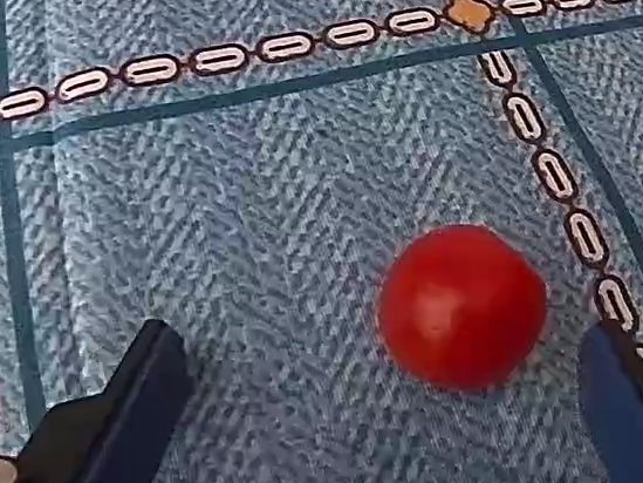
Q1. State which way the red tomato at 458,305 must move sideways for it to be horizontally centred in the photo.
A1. Left

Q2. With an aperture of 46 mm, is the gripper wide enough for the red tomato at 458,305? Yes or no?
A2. Yes

